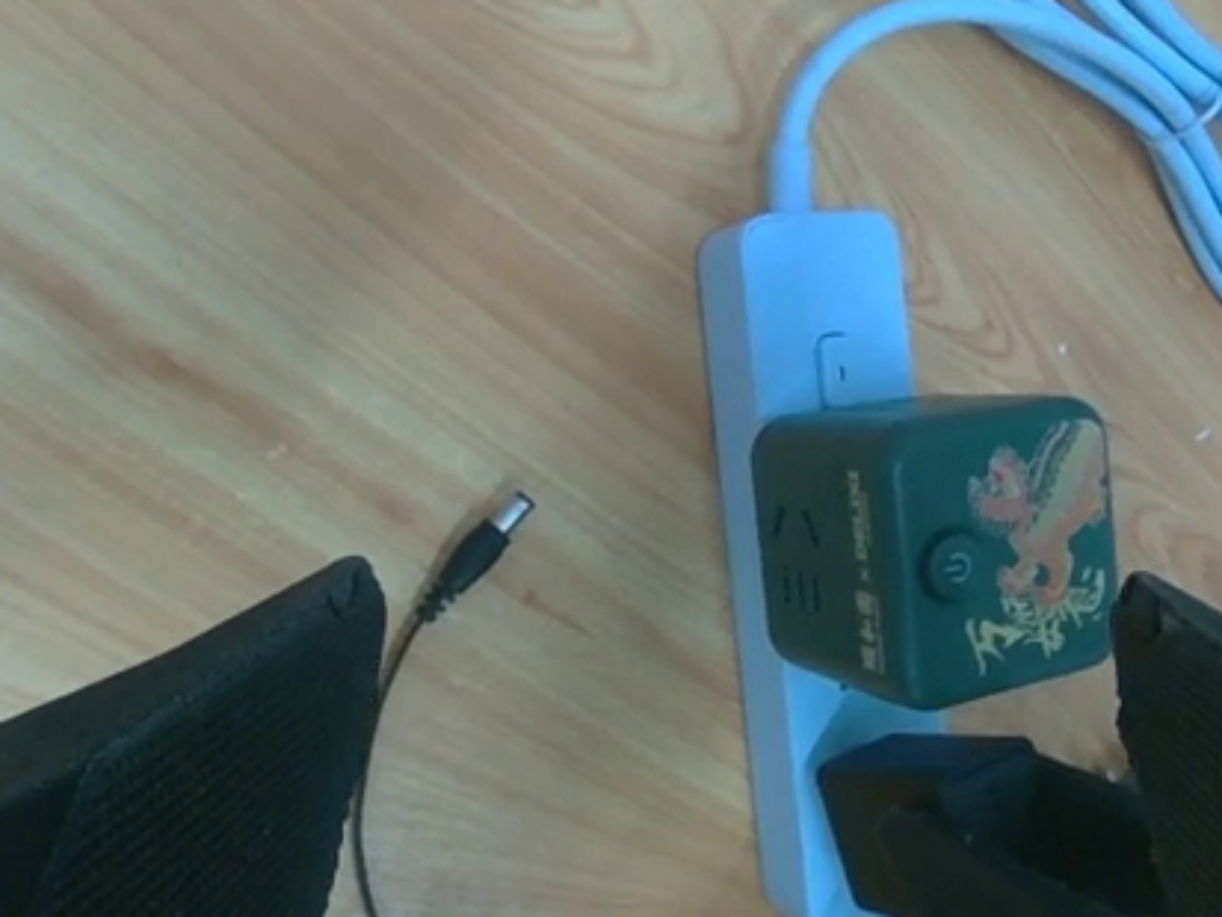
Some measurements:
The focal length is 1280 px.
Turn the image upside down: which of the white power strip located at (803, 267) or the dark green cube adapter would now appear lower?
the white power strip
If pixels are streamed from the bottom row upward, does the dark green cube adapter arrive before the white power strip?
yes
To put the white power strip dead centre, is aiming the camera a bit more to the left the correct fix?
no
